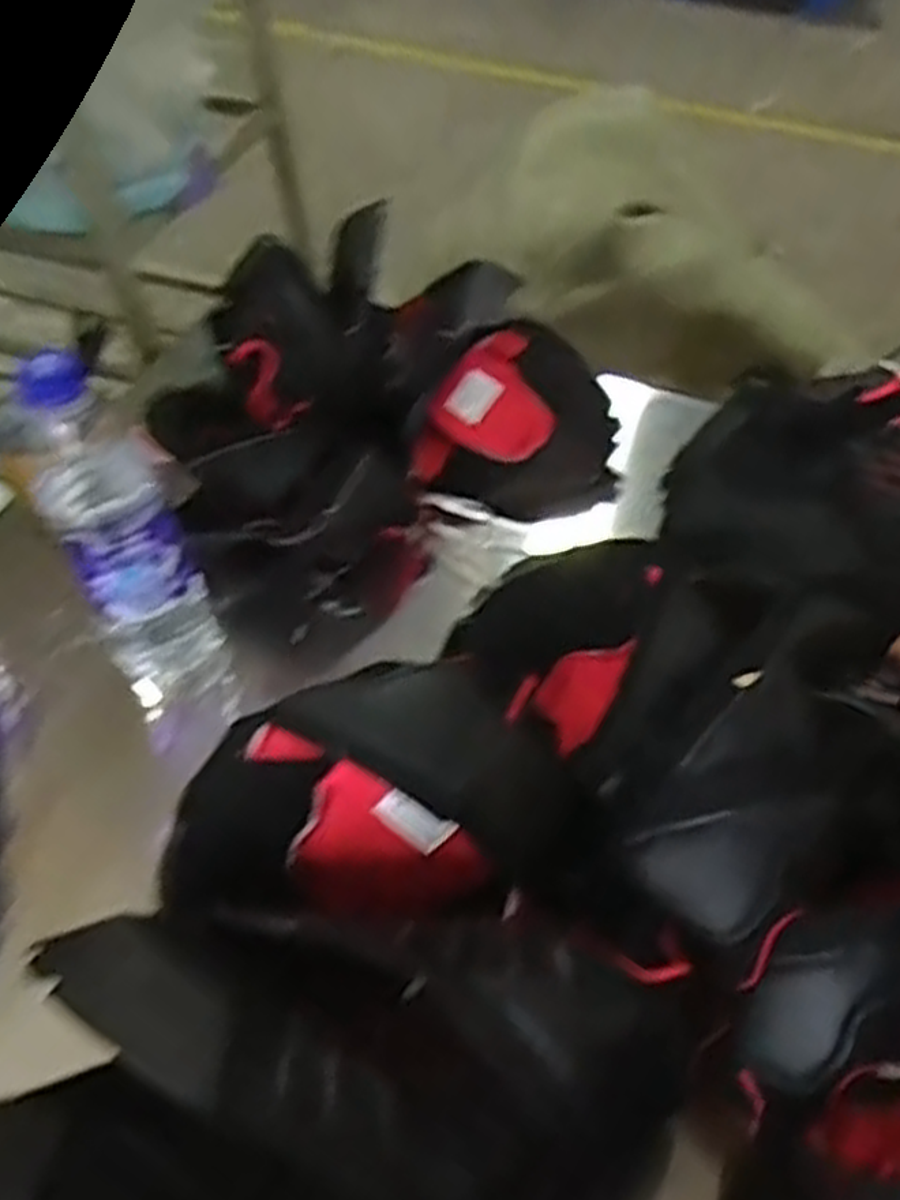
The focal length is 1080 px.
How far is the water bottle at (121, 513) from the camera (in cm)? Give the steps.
Endpoints: (33, 356), (210, 689)
Physical size ≈ 22.0 cm
Size in pixels = √((210 - 33)² + (689 - 356)²) = 377 px
Distance = focal length · physical size / size in pixels = 1080 · 22.0 / 377 = 63.0 cm
